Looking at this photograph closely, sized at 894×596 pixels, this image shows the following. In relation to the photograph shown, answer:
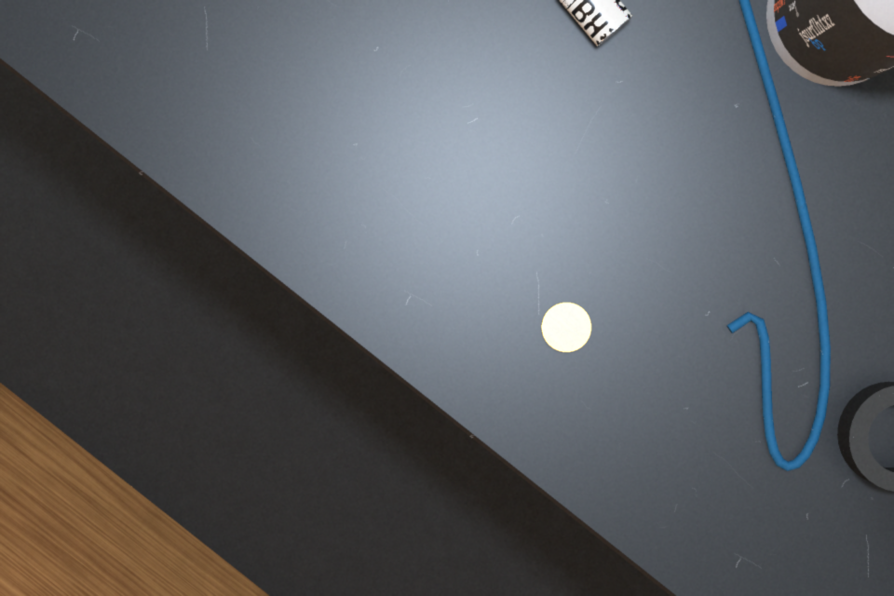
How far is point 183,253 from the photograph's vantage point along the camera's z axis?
135.6 cm

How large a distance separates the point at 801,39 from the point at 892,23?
0.09 m

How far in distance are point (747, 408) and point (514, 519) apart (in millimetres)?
742

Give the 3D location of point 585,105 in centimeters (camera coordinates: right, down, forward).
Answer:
(6.5, -9.0, 64.0)

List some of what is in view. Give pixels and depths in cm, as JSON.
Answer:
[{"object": "coin", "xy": [566, 327], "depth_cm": 64.0}]

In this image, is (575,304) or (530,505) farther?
(530,505)

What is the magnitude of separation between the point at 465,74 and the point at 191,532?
839 millimetres

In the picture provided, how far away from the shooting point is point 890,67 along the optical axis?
23.16 inches

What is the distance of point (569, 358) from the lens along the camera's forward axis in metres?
0.64

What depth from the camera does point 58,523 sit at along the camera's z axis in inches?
44.42

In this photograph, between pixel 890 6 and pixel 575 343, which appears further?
pixel 575 343

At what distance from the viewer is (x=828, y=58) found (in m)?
0.59

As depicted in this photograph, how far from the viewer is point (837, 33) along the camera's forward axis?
1.824 ft

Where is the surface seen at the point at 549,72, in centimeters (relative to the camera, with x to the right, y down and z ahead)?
(4.8, -10.6, 64.0)

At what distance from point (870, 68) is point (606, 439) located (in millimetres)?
204

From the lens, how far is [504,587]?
1.36 metres

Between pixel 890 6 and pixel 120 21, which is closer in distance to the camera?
pixel 890 6

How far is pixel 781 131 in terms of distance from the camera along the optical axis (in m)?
0.64
